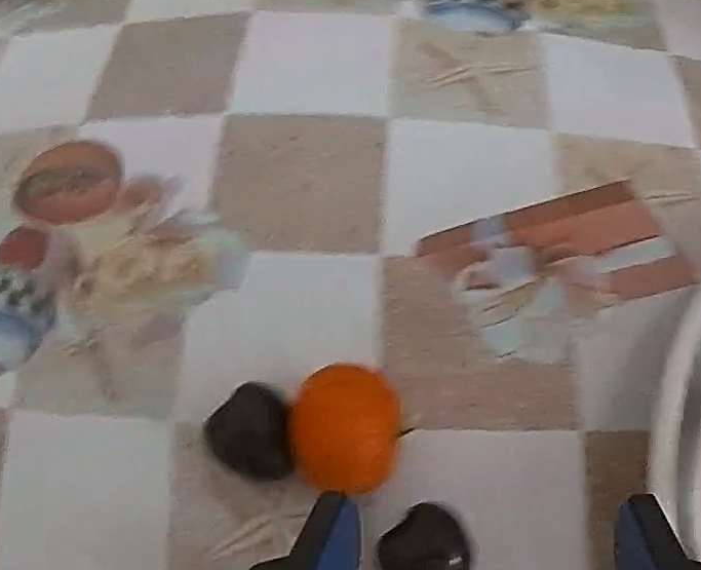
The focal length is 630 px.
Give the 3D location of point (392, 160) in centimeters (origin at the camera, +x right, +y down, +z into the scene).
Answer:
(1.5, -4.7, 23.6)

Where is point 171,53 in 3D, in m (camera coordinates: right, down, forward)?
(-0.084, -0.104, 0.266)

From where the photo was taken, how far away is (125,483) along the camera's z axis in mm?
188

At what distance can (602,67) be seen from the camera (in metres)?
0.258

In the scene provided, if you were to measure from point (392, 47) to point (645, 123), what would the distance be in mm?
114

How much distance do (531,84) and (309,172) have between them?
102 millimetres

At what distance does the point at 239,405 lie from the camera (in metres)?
0.176

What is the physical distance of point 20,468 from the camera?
0.190 metres

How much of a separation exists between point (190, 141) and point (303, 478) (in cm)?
13.8

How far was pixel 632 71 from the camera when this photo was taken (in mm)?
258

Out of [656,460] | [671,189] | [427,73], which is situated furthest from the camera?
[427,73]

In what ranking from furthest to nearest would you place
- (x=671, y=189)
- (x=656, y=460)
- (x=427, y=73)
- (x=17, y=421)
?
(x=427, y=73) > (x=671, y=189) > (x=17, y=421) > (x=656, y=460)

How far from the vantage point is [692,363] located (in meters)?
0.166

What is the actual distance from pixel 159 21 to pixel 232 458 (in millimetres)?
211

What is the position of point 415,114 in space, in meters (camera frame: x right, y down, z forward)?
(0.024, -0.068, 0.246)

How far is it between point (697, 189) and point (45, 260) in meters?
0.261

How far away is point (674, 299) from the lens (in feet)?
0.683

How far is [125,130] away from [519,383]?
0.186m

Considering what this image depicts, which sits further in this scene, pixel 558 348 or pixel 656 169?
pixel 656 169

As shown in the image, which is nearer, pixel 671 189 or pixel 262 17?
pixel 671 189

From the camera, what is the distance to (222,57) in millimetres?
263

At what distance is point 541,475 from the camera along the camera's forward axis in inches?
7.25

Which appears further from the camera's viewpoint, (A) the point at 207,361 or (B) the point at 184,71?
(B) the point at 184,71
